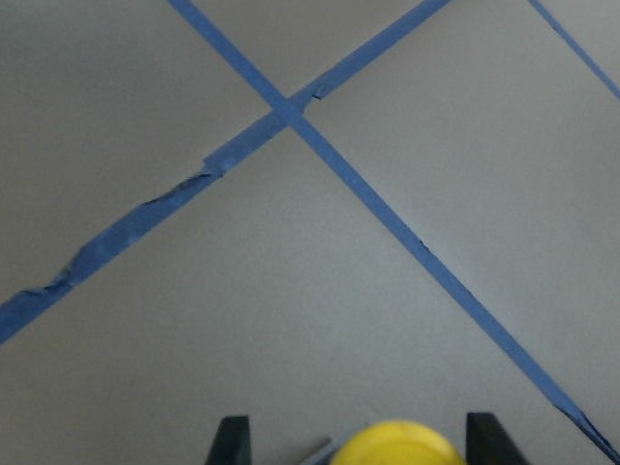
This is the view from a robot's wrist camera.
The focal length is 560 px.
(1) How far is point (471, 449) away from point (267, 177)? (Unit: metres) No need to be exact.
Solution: 0.14
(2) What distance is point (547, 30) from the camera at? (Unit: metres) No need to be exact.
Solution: 0.39
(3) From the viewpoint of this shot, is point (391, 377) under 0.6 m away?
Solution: Yes.
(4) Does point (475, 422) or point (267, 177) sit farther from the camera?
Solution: point (267, 177)
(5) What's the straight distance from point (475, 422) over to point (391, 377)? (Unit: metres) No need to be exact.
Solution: 0.09
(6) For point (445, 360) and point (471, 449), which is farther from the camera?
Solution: point (445, 360)
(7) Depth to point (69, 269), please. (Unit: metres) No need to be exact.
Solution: 0.19
